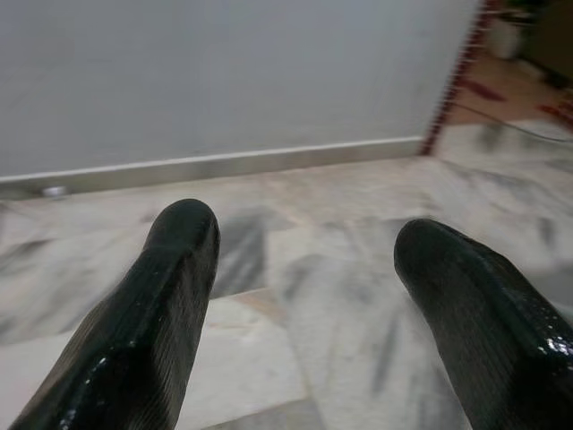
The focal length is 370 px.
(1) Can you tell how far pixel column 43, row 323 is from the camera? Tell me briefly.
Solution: 82.6 centimetres or so.
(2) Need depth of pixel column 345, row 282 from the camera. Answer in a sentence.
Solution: It's about 97.8 centimetres away.
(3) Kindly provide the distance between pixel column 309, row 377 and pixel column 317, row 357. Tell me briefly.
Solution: approx 4.8 centimetres
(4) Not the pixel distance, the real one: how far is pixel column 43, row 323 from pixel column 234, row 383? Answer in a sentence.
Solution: The distance is about 46.2 centimetres.
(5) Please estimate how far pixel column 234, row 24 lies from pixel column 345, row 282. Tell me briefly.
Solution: Looks like 73.7 centimetres.
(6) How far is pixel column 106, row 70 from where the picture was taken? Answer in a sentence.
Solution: Pixel column 106, row 70 sits about 90.4 centimetres away.
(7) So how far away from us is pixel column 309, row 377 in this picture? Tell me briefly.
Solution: 81.8 centimetres from the camera.
